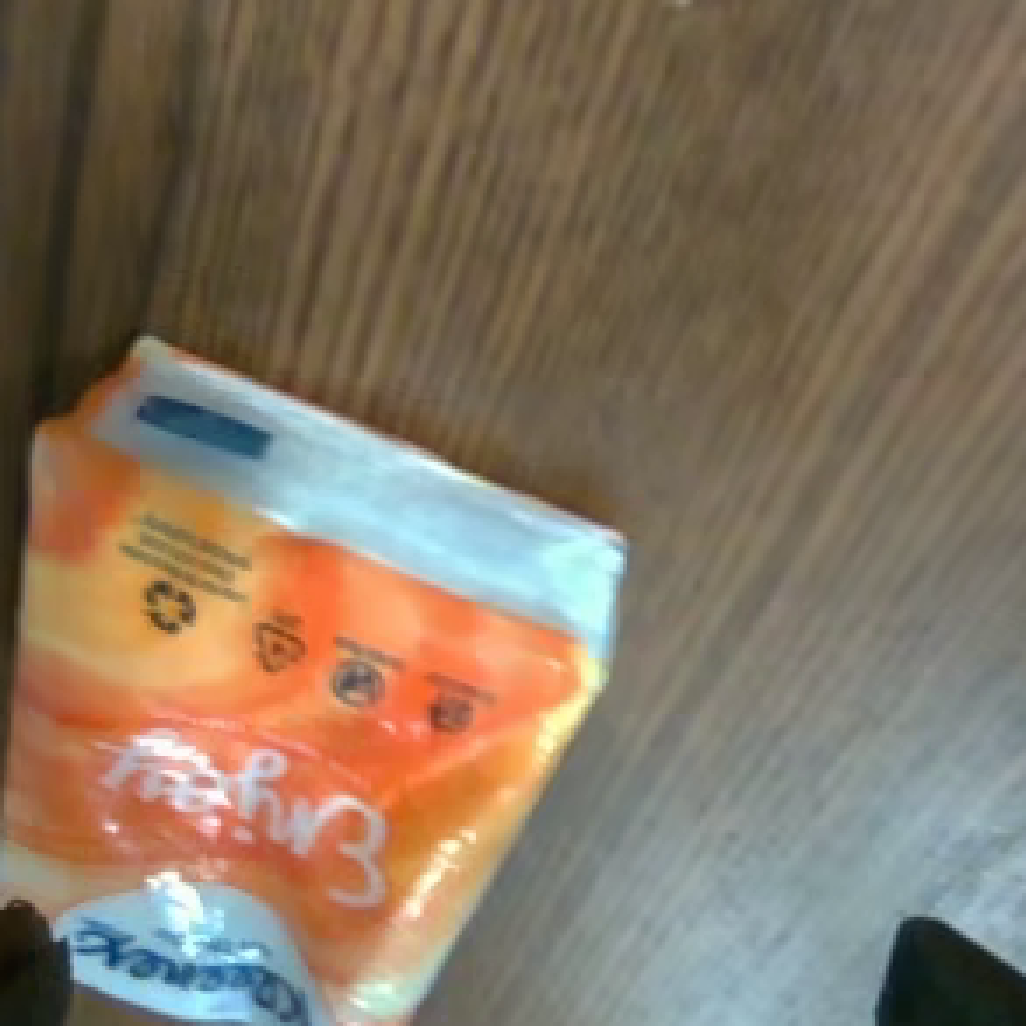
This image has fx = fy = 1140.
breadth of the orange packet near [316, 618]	5.3 cm
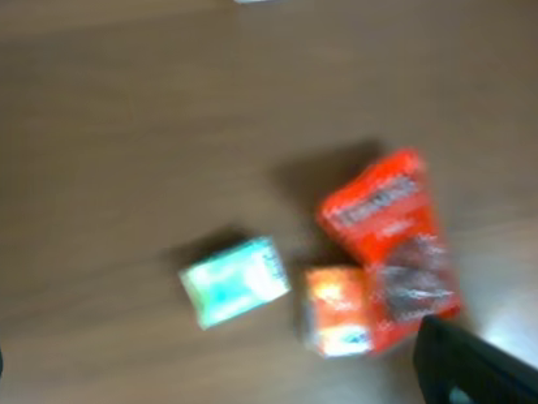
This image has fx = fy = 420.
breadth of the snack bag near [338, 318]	5.1 cm
